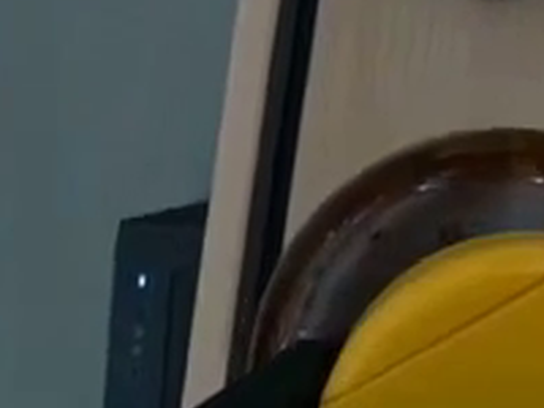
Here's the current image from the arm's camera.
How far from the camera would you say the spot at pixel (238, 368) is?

27.4 cm

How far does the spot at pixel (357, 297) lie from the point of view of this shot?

11.1 cm

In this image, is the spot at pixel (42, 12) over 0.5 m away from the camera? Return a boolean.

True

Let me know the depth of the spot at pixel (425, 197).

11.0 cm

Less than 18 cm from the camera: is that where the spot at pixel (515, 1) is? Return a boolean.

False

